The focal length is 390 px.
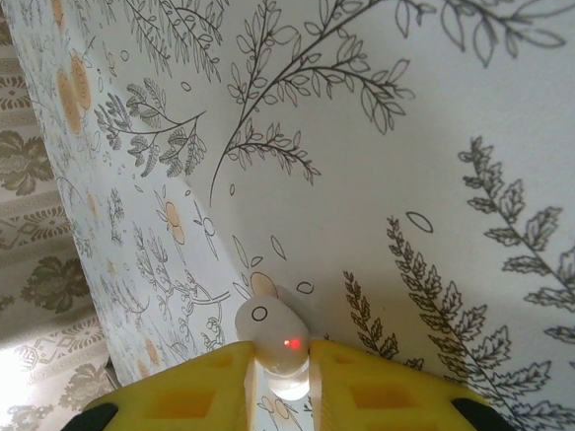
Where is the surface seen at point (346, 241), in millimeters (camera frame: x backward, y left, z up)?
(-79, -12, -5)

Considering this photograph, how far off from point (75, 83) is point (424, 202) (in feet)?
0.69

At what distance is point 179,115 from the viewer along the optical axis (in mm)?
120

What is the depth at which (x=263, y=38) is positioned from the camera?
0.264 ft

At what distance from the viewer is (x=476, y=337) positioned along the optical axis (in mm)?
62

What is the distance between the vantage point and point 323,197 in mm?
80

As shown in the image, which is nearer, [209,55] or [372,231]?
[372,231]

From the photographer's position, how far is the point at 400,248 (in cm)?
6.9

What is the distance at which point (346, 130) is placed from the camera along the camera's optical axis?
7.1 cm

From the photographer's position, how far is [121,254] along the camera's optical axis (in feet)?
0.76

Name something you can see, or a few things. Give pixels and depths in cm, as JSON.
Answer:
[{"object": "white earbud", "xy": [274, 337], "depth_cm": 9.6}]

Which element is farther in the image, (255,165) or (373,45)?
(255,165)

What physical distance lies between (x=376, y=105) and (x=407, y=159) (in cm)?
1.1

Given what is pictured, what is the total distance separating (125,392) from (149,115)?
10.1 cm

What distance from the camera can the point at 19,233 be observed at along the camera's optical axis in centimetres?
40.7

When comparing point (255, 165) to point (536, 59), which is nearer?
point (536, 59)

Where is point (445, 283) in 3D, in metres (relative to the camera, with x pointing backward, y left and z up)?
(-0.064, -0.026, -0.011)

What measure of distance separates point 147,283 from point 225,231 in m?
0.11
